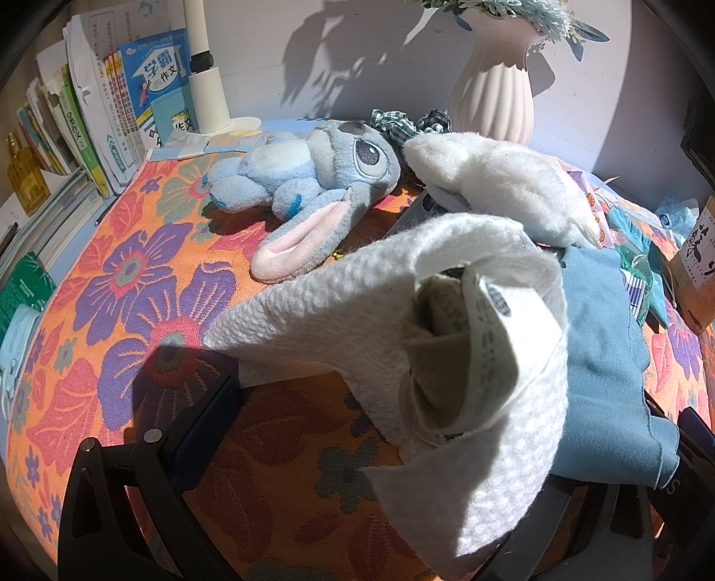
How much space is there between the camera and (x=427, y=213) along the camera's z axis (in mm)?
137

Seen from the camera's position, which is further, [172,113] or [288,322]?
[172,113]

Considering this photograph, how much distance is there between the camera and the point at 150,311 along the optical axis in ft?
0.429

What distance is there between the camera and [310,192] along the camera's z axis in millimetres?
144

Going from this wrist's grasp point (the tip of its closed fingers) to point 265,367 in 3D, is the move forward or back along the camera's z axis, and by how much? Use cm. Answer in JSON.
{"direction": "back", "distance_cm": 2.5}

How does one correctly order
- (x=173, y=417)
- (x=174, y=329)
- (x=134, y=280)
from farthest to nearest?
1. (x=134, y=280)
2. (x=174, y=329)
3. (x=173, y=417)

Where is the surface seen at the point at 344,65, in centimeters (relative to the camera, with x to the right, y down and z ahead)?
(-1.3, -32.1, 27.7)

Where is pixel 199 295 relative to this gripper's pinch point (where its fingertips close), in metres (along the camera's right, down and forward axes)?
(-0.087, -0.036, 0.007)

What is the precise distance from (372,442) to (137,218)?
0.264 metres

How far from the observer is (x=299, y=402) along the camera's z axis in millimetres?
105

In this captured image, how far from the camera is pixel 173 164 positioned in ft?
0.750

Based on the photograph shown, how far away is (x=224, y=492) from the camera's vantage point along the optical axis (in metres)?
0.078

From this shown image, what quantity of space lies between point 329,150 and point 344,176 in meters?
0.021

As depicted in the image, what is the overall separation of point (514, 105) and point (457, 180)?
186mm

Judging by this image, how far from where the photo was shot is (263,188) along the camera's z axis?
14.7cm

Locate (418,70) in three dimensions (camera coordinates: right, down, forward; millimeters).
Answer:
(86, -306, 267)

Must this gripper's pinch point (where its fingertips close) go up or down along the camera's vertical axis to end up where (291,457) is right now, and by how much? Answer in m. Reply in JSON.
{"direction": "down", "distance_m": 0.026}

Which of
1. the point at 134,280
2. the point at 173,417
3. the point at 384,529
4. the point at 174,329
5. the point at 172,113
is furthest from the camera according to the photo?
the point at 172,113

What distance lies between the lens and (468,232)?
0.057 meters

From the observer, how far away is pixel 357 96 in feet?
1.033

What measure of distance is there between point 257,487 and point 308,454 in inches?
0.99

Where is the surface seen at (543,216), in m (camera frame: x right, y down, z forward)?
(0.058, -0.025, 0.067)

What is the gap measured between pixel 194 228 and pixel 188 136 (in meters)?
0.214

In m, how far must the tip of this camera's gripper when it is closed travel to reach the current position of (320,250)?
0.061

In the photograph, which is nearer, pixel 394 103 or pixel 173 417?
pixel 173 417

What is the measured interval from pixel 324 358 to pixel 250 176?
120mm

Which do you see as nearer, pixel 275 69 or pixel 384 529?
pixel 384 529
